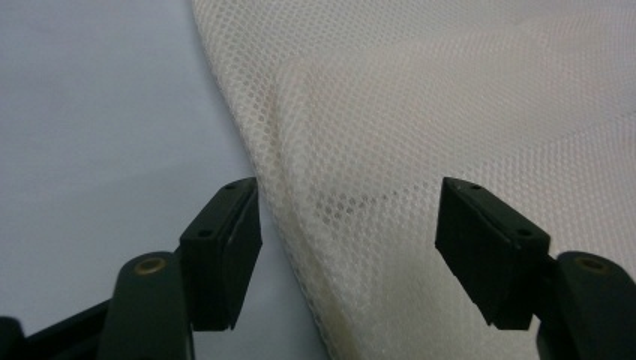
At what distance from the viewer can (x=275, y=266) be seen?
12.8cm

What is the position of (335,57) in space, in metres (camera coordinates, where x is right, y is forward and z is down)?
(0.009, 0.163, -0.061)

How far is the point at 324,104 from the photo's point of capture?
15.0cm

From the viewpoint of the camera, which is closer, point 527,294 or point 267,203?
point 527,294

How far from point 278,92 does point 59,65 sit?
0.305 ft

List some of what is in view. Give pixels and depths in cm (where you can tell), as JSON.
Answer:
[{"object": "mesh cloth", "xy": [420, 135]}, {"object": "bare bench", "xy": [96, 113], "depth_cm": 13.3}]

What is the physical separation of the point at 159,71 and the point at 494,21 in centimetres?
19.7

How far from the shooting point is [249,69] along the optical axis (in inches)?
5.87

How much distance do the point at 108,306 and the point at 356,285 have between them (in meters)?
0.088

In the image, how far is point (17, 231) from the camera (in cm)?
11.3

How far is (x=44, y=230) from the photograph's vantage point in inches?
4.52

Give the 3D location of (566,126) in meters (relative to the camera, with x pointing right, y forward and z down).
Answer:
(0.142, 0.183, -0.030)

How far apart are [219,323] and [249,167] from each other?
7.8 centimetres

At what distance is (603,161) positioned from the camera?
0.179 metres

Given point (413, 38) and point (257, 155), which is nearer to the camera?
point (257, 155)

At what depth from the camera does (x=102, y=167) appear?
0.126 m

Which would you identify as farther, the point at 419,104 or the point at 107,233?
the point at 419,104

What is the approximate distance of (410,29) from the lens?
182mm
